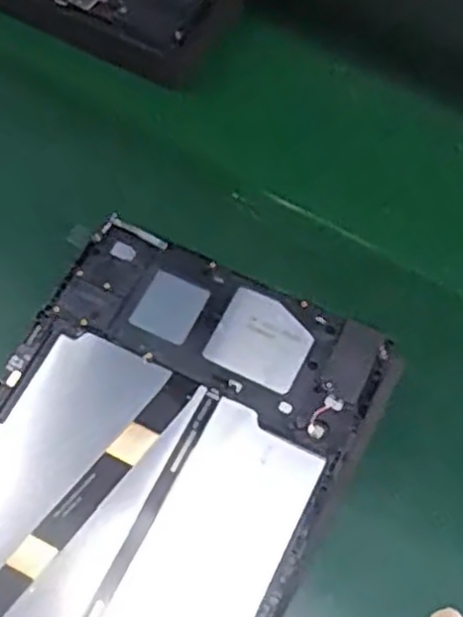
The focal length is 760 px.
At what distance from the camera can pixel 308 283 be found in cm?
39.4

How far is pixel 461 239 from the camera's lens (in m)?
0.416

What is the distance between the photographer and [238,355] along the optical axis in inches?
13.47

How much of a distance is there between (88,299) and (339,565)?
165 mm

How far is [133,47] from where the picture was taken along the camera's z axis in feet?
1.440

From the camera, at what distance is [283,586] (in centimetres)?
29.7

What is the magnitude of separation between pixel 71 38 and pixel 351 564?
329 millimetres

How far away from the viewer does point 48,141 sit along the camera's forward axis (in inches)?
17.54

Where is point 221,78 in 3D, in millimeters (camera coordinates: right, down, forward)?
(-7, -128, 450)

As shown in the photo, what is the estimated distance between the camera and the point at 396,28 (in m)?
0.722

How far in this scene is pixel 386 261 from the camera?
398mm

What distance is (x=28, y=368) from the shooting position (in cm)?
33.1

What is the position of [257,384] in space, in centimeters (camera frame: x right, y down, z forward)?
(1.1, 3.5, 33.5)

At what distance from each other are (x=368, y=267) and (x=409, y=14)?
404 mm

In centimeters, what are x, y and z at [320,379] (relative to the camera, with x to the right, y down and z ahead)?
(3.9, 3.2, 33.7)
